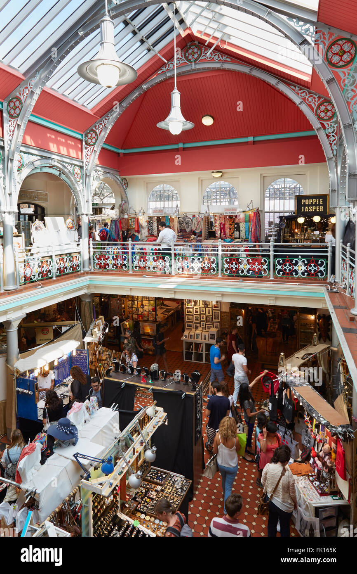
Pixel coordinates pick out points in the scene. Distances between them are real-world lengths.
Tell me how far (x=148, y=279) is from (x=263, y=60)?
6.63 m

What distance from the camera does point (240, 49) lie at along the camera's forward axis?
32.1 ft

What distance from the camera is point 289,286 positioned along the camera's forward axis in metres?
8.67

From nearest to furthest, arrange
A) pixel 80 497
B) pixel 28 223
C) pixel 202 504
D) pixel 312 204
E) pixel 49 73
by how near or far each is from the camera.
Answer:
pixel 80 497 < pixel 202 504 < pixel 49 73 < pixel 312 204 < pixel 28 223

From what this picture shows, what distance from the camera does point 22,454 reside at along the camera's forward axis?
4.48 metres

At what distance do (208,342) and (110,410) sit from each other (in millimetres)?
6832

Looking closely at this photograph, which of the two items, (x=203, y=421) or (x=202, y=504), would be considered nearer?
(x=202, y=504)

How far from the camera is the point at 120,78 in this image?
5289 mm

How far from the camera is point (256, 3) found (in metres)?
6.41

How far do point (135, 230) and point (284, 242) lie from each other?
20.0 feet

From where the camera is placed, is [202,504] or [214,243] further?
[214,243]

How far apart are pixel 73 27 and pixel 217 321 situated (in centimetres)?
919

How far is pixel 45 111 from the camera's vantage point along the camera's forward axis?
941cm

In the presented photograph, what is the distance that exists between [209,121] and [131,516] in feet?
38.5

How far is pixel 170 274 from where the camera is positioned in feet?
33.3

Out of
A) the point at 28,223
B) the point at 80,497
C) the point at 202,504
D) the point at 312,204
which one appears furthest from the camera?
the point at 28,223

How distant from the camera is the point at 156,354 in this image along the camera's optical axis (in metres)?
10.8

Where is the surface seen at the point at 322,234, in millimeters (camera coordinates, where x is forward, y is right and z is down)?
(10969, 4470, -1613)

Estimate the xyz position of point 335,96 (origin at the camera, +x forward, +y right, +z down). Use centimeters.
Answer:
(575, 255, -309)

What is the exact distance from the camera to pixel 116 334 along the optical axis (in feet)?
46.3

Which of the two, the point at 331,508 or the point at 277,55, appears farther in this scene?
the point at 277,55

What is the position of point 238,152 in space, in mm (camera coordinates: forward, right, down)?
(12625, 2150, -4778)

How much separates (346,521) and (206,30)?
38.5 feet
